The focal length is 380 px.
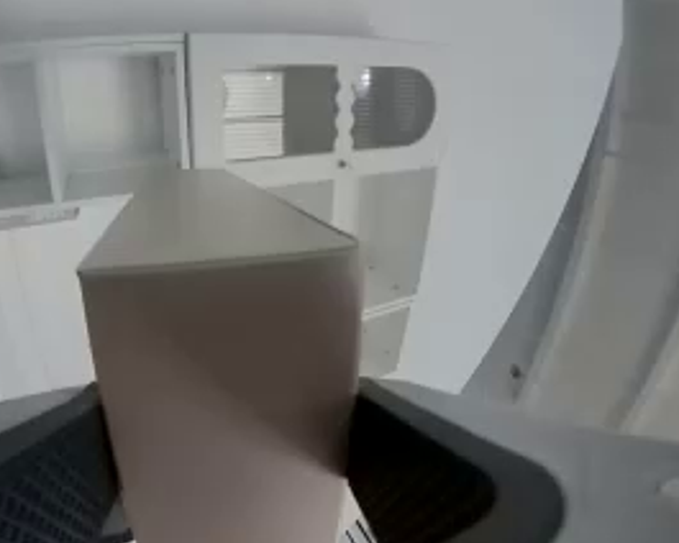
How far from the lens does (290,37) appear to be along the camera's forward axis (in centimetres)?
63.6

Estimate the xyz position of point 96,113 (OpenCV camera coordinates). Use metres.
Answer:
(-0.541, -0.347, 0.702)

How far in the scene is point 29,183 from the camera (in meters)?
0.634

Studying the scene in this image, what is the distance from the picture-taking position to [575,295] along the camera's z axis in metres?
5.114

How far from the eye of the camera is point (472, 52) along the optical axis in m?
1.232

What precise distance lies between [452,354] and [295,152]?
1.599 m

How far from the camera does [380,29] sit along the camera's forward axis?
3.264ft

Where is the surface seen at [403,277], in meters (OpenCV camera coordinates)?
(0.197, 0.021, 1.223)

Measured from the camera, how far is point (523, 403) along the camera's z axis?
19.603ft

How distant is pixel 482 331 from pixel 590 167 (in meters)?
3.924

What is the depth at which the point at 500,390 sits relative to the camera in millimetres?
5937

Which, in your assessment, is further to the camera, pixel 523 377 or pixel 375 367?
pixel 523 377

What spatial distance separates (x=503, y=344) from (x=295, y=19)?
5.391 m

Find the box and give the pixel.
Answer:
[216, 444]

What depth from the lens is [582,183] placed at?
15.800 ft

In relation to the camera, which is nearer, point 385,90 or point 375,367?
point 385,90

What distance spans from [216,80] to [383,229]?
76.6cm

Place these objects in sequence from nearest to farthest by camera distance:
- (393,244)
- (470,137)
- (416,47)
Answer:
(416,47) → (393,244) → (470,137)
